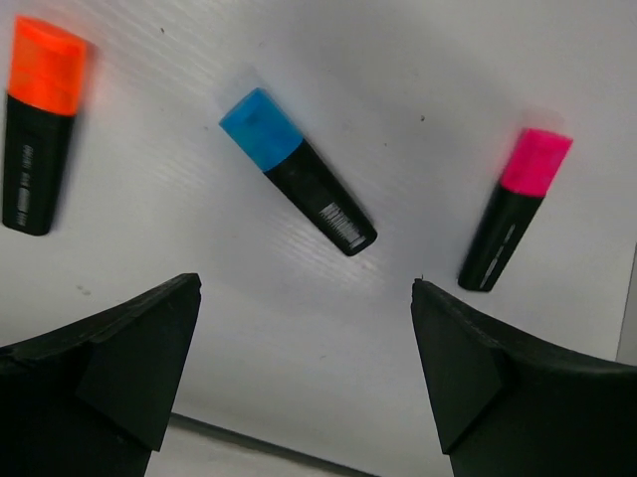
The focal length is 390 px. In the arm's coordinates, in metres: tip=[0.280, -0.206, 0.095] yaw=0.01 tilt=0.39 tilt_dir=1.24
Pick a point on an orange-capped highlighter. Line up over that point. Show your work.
Orange-capped highlighter: at (50, 55)
Spot straight below the gripper: (288, 200)
Gap right in the picture ≈ -0.098 m
Gap up in the picture ≈ 0.076 m
Picture right, in the arm's axes = (cos(yaw), sin(yaw)) = (cos(0.01), sin(0.01)) = (1.000, 0.010)
Picture up, in the arm's axes = (-sin(yaw), cos(yaw)) = (-0.010, 1.000)
Move = gap right * picture right + gap up * picture up = -0.098 * (1.000, 0.010) + 0.076 * (-0.010, 1.000) = (-0.099, 0.075) m
Goal = tip + move = (0.280, -0.206) + (-0.099, 0.075) = (0.181, -0.131) m
Length of the move = sqrt((-0.099)^2 + 0.075^2) = 0.124 m
Already lined up (within 0.02 m)? 0.124 >= 0.02, so no
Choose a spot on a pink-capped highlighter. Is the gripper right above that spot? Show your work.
Pink-capped highlighter: at (540, 151)
Spot straight below the gripper: (288, 200)
Gap right in the picture ≈ 0.131 m
Gap up in the picture ≈ 0.031 m
Picture right, in the arm's axes = (cos(yaw), sin(yaw)) = (cos(0.01), sin(0.01)) = (1.000, 0.010)
Picture up, in the arm's axes = (-sin(yaw), cos(yaw)) = (-0.010, 1.000)
Move = gap right * picture right + gap up * picture up = 0.131 * (1.000, 0.010) + 0.031 * (-0.010, 1.000) = (0.131, 0.032) m
Goal = tip + move = (0.280, -0.206) + (0.131, 0.032) = (0.411, -0.174) m
Length of the move = sqrt(0.131^2 + 0.032^2) = 0.135 m
Lined up (within 0.02 m)? 0.135 >= 0.02, so no
